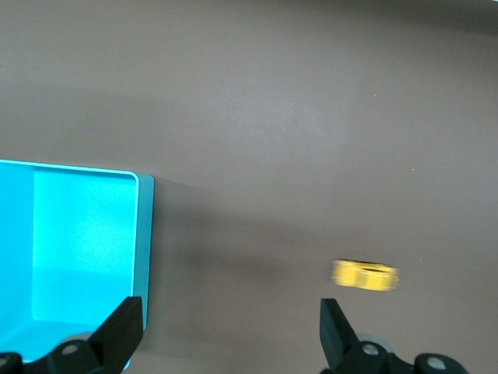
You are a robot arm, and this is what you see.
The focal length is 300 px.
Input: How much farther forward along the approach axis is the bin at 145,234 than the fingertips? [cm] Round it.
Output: 36 centimetres.
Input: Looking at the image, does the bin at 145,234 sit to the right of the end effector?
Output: No.
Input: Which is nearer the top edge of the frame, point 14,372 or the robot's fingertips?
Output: The robot's fingertips.
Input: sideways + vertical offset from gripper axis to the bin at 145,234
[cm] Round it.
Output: Left 18 centimetres, then down 5 centimetres.
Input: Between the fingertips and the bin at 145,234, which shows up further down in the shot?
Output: The fingertips.
